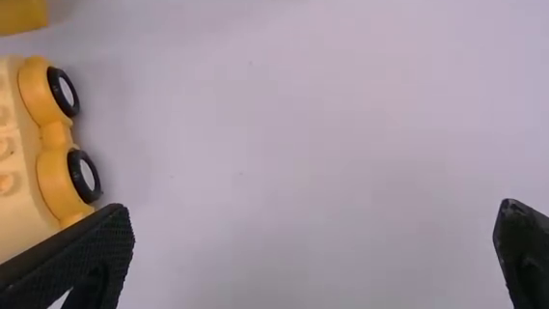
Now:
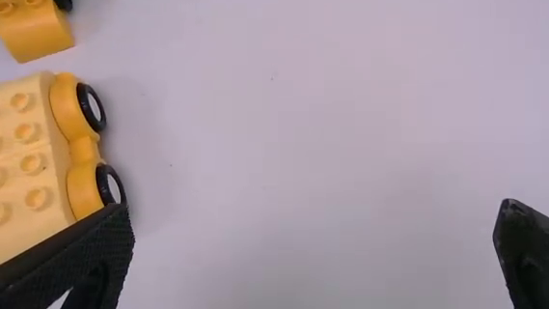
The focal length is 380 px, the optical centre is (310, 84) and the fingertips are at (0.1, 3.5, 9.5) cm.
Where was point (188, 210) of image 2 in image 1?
[164, 195]
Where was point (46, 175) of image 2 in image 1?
[13, 159]
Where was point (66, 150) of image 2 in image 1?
[36, 134]
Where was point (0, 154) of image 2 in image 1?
out of view
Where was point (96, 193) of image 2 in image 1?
[67, 178]
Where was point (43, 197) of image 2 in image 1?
[11, 182]
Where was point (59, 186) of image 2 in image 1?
[28, 171]
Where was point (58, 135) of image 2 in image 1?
[27, 120]
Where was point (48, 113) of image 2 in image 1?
[16, 97]
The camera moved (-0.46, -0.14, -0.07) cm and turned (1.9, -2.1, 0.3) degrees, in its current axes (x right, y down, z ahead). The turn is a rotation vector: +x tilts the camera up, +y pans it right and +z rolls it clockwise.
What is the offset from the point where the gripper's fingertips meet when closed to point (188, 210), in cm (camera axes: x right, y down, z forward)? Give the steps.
Same point in image 1: (164, 195)
Lens distortion: small
Corrected for the turn = (164, 195) rotated by (-1.9, 2.1, -0.3) degrees = (179, 208)
Parallax in x = 179 − 188 = -9 px, too small to triangulate
Depth by eye ≈ 20.0 cm
Right of the camera = (x − centre x) × depth / focal length = (188 − 310) × 20.0 / 380 = -6.4 cm
Down from the camera = (y − centre y) × depth / focal length = (210 − 84) × 20.0 / 380 = 6.6 cm
Offset = (right, down, depth) − fingertips = (-6.4, 6.6, 20.0) − (0.1, 3.5, 9.5) = (-6.5, 3.1, 10.5) cm
If I closed now, would that point be between the fingertips? no
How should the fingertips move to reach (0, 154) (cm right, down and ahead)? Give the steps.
Same point in image 1: out of view, so can't triangulate
Depth by eye ≈ 16.8 cm
Right of the camera ≈ -13.9 cm
Down from the camera ≈ 3.1 cm
Offset = (right, down, depth) − fingertips = (-13.9, 3.1, 16.8) − (0.1, 3.5, 9.5) = (-14.0, -0.4, 7.3) cm
If I closed now, would that point be between the fingertips? no
